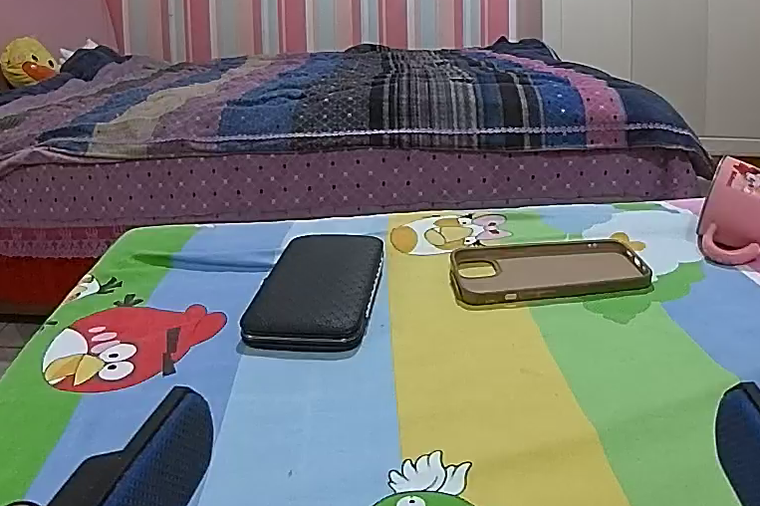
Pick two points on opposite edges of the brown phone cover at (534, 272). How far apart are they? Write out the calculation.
Real span: about 15.9 cm
Edges: (450, 279), (646, 264)
Span in pixels = sqrt((646 - 450)^2 + (279 - 264)^2) = 197 px
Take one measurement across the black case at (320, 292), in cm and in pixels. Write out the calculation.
Real span: about 8.4 cm
Edges: (258, 290), (375, 294)
Span in pixels = sqrt((375 - 258)^2 + (294 - 290)^2) = 117 px
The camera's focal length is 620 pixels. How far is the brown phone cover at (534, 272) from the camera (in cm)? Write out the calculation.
Distance = focal length * real span / span in pixels = 620 * 15.9 / 197 = 50.0 cm
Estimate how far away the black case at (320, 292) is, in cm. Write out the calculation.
Distance = focal length * real span / span in pixels = 620 * 8.4 / 117 = 44.5 cm
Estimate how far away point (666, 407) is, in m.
0.312
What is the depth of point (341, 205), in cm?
124.2
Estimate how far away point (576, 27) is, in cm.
254.2
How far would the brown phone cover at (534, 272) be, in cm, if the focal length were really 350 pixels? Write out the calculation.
Distance = focal length * real span / span in pixels = 350 * 15.9 / 197 = 28.2 cm
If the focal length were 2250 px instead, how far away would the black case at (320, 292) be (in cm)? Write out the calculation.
Distance = focal length * real span / span in pixels = 2250 * 8.4 / 117 = 161.5 cm
